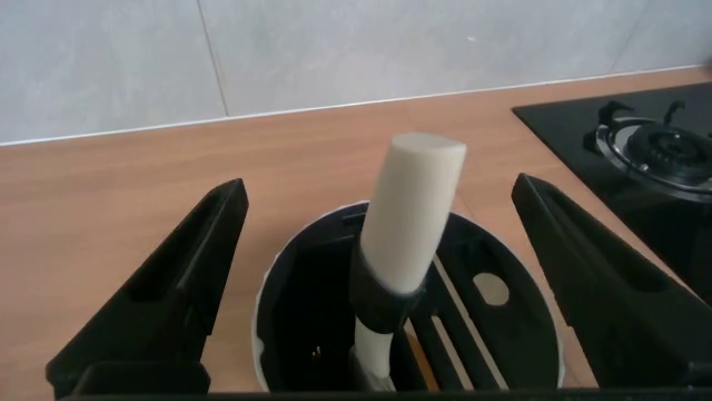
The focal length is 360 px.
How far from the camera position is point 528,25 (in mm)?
610

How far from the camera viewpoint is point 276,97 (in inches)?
23.21

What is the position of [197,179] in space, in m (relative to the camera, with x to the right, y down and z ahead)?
(-0.201, -0.033, 0.462)

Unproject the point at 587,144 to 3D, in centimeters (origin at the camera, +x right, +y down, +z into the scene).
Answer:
(37.4, -9.8, 56.3)

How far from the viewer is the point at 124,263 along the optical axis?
368 millimetres

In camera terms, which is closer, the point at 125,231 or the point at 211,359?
the point at 211,359

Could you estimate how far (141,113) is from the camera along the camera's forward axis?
55.1cm

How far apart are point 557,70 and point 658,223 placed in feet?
1.27

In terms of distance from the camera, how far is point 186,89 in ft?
1.78

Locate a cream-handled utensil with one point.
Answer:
(414, 212)

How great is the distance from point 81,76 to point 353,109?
0.40 metres

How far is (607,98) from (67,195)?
0.90 m

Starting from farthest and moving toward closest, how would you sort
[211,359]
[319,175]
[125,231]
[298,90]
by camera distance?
[298,90] → [319,175] → [125,231] → [211,359]

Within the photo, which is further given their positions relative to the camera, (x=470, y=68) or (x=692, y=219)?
(x=470, y=68)

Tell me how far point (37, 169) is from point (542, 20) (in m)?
0.80

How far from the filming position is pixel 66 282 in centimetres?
34.9

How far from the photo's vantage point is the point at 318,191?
0.46 metres

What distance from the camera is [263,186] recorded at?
461 mm
